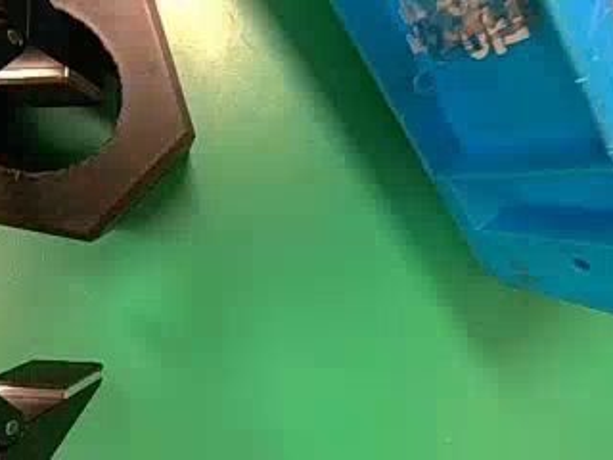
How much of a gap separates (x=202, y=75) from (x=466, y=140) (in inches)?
5.05

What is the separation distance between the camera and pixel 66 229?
5.32 inches

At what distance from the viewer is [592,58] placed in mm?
117

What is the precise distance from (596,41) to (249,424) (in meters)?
0.206

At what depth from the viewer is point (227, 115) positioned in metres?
0.190

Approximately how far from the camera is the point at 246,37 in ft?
0.623

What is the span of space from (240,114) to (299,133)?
30mm

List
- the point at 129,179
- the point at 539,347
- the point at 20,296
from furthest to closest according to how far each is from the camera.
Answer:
the point at 539,347, the point at 20,296, the point at 129,179

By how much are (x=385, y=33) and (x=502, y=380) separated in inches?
8.17

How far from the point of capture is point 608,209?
153mm

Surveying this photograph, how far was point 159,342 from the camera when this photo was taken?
189mm

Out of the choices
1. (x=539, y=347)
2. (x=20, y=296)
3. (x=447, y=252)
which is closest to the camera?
(x=20, y=296)

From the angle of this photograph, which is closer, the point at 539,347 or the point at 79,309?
the point at 79,309

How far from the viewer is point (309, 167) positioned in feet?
0.670

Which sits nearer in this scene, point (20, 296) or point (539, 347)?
point (20, 296)

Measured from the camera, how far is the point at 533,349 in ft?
0.840

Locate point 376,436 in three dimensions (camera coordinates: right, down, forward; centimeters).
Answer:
(3.8, 11.4, 22.8)

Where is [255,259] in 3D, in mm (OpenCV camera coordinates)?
(-25, 14, 200)

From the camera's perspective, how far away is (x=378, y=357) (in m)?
0.224

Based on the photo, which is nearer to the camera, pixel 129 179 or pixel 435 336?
pixel 129 179

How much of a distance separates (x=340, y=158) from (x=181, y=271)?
0.095 meters

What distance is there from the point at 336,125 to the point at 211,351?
12.6 cm

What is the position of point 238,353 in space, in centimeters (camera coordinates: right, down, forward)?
(-3.3, 6.0, 20.1)
